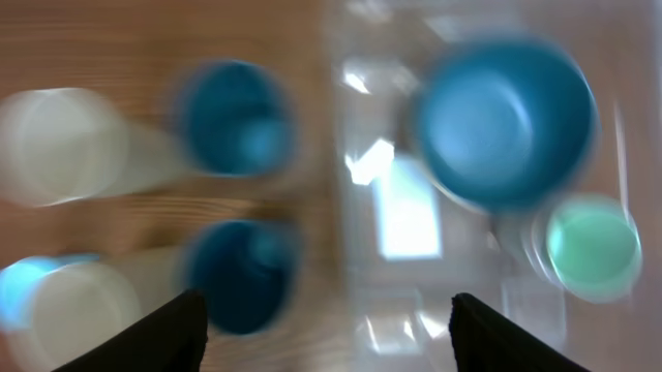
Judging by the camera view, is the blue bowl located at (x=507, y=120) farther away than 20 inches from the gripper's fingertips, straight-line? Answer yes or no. no
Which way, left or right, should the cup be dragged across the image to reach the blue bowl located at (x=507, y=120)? right
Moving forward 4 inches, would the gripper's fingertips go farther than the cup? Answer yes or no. no
